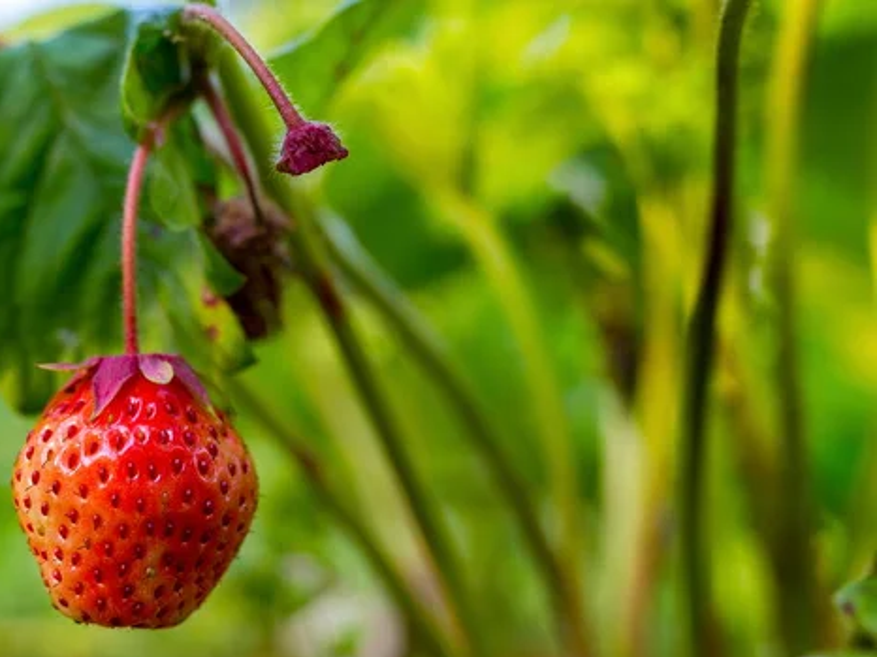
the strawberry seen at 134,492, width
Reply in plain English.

Around 2.5 centimetres across.

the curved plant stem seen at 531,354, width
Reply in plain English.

Around 0.4 centimetres across.

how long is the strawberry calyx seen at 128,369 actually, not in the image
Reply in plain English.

Estimated 1.7 centimetres.

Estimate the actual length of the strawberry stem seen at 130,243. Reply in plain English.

About 2.2 centimetres.

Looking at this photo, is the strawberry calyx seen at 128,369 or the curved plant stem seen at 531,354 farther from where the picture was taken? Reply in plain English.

I think the curved plant stem.

